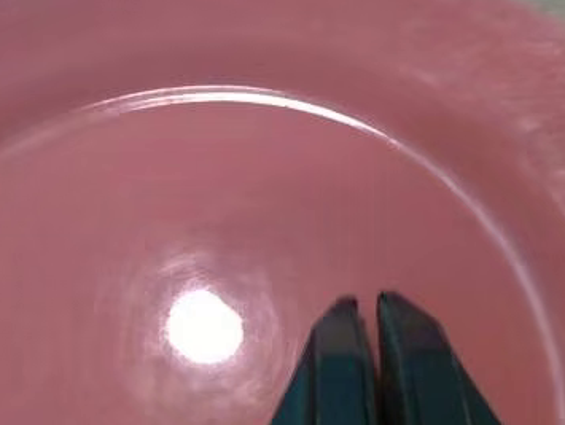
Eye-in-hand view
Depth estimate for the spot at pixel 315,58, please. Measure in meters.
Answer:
Its depth is about 0.142 meters.
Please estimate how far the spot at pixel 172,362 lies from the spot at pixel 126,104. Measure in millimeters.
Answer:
Straight line: 65 millimeters.
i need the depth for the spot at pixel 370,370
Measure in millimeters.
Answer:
The camera is 81 millimeters from the spot at pixel 370,370.
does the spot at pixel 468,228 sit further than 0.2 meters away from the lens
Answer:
nope
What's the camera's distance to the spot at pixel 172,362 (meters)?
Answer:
The spot at pixel 172,362 sits about 0.110 meters away.
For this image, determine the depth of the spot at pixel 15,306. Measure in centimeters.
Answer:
12.3 centimeters or so.
